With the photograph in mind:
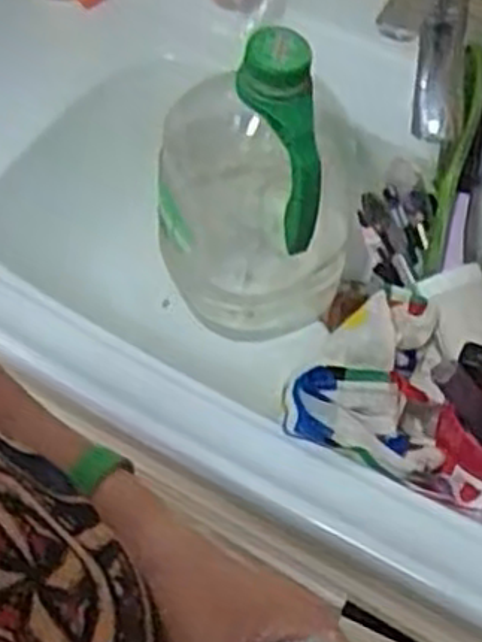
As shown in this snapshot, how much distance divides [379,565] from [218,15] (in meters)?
0.553

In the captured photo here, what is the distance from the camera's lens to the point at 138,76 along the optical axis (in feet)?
3.152

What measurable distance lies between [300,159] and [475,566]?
32.0cm

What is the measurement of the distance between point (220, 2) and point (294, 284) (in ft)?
0.910

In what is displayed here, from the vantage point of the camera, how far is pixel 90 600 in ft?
1.013

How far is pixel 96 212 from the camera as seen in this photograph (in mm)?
962

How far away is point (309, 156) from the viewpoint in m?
0.738

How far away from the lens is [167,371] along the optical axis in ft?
2.456

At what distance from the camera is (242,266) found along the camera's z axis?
909mm

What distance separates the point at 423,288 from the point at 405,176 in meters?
0.136

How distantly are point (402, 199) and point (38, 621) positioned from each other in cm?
65.0

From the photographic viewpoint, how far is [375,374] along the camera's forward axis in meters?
0.725

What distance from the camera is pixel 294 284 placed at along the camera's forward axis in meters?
0.863

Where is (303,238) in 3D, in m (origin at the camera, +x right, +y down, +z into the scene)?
(0.052, -0.066, 0.798)

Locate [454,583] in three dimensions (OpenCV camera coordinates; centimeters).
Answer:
(14.0, 17.2, 61.8)

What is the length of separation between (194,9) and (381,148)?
22.6 centimetres

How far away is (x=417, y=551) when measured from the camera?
0.631 meters

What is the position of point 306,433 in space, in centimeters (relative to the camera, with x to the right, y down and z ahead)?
(4.8, 8.2, 70.1)
